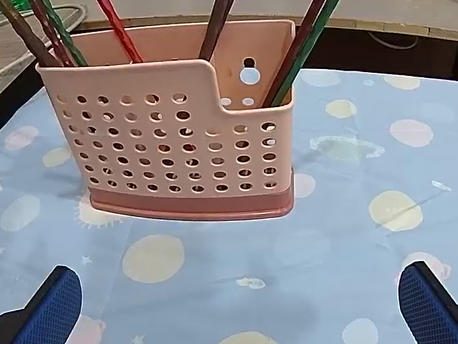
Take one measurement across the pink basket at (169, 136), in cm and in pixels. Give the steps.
Real size ~ 15.8 cm
Edge pixels: (165, 26), (173, 218)
Size in pixels = sqrt((173 - 165)**2 + (218 - 26)**2) = 192 px
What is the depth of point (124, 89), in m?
0.252
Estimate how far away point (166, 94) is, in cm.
25.3
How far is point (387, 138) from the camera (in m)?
0.387
